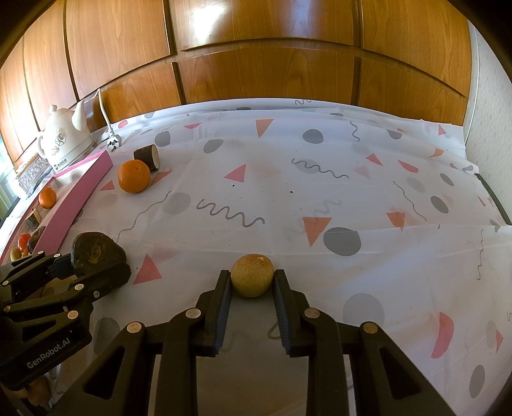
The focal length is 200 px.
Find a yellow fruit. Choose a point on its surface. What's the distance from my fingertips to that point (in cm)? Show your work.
Where the fingertips would meet: pixel (253, 277), depth ≈ 12.9 cm
Yellow fruit: pixel (253, 270), depth ≈ 10.9 cm
Ahead = object depth - fingertip depth = 10.9 - 12.9 = -2.0 cm
Right of the fingertips ≈ 0.0 cm
Down from the fingertips ≈ -1.0 cm
Distance = √(ahead² + right² + down²) = √((-2.0)² + 0.0² + (-1.0)²) = 2.2 cm
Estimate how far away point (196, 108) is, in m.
0.366
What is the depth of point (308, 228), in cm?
15.1
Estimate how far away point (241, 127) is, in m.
0.257
